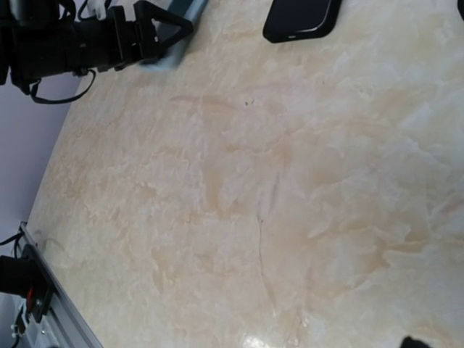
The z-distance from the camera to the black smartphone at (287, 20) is 12.5 inches.
